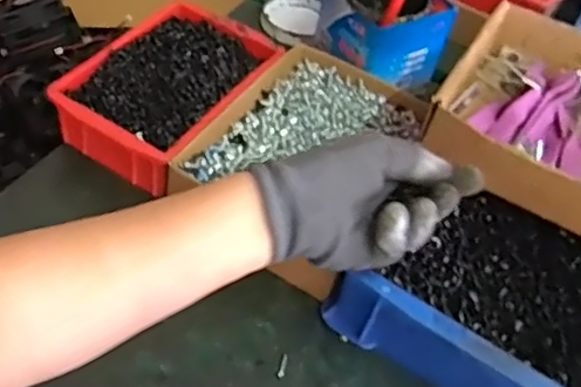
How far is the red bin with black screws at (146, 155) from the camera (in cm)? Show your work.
Edges: (227, 18), (102, 166)
Real span ≈ 18.0 cm
Span in pixels = sqrt((227 - 102)^2 + (166 - 18)^2) = 194 px
Focal length ≈ 680 px
Distance = focal length * real span / span in pixels = 680 * 18.0 / 194 = 63.1 cm
